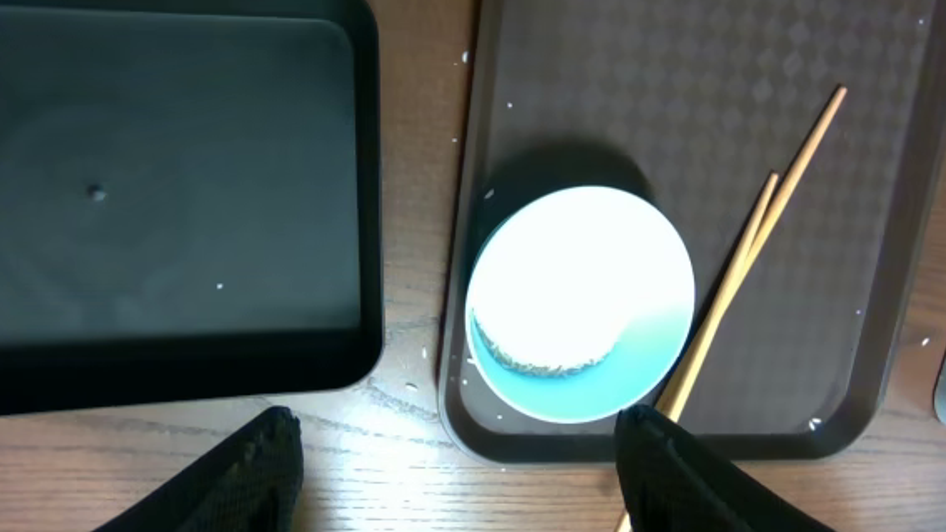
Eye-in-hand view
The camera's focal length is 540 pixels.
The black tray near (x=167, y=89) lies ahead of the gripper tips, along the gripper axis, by 19.2 centimeters.
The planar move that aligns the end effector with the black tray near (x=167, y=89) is 13.6 centimeters left and 2.5 centimeters up.
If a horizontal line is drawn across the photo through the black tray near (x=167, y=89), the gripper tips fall below it.
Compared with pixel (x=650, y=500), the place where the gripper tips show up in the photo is higher.
